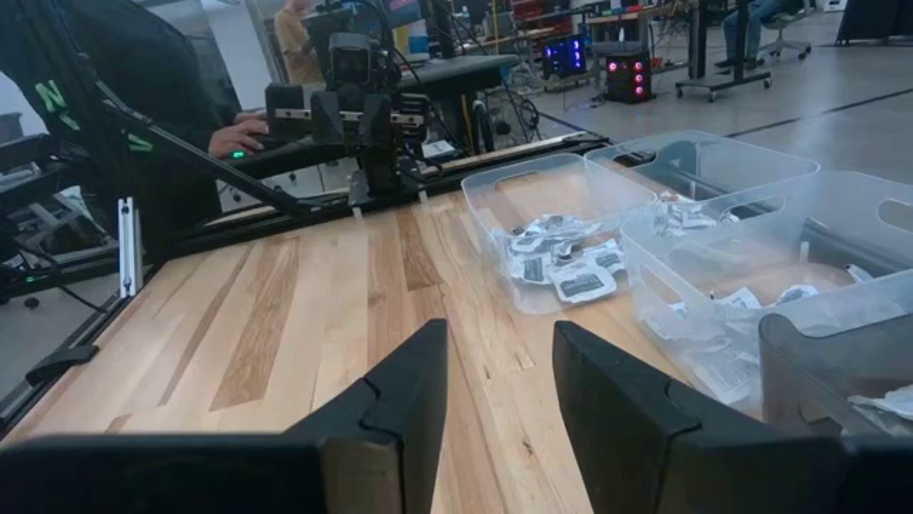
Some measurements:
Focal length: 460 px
How far is the grey bin at column 856, row 356 beyond where the jaws currently end, along the gripper axis? Ignoring sideways offset, the grey bin at column 856, row 356 is ahead of the fingertips along the gripper's pointing direction by 118 mm.
From the jaws, how far left or right is the grey bin at column 856, row 356? Lining my fingers up with the grey bin at column 856, row 356 takes a sideways move of 205 mm right.
